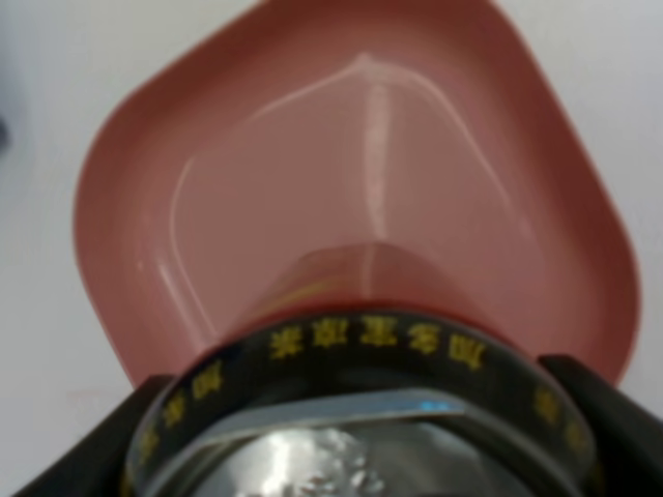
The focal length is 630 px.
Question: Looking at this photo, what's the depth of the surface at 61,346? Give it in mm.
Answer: 210

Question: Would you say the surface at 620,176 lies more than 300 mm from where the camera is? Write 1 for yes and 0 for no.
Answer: 0

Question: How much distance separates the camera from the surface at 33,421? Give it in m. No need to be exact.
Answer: 0.21

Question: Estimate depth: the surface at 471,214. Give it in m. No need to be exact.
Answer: 0.18

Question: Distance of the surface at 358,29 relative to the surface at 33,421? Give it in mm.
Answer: 165

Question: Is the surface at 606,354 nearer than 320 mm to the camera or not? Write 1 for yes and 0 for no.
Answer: 1

